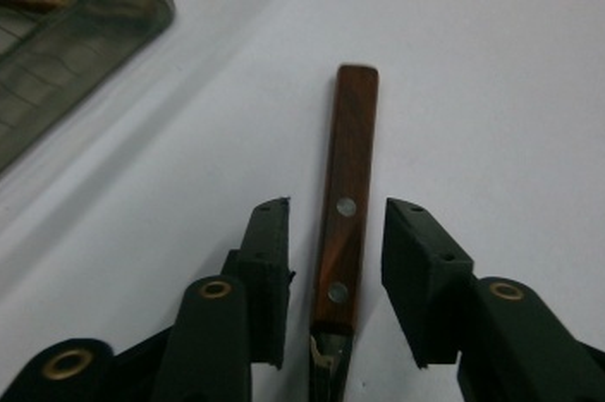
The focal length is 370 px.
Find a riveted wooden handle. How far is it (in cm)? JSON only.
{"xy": [356, 90], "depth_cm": 13.6}
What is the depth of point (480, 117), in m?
0.14
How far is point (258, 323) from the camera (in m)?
0.07
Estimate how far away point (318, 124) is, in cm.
14.0
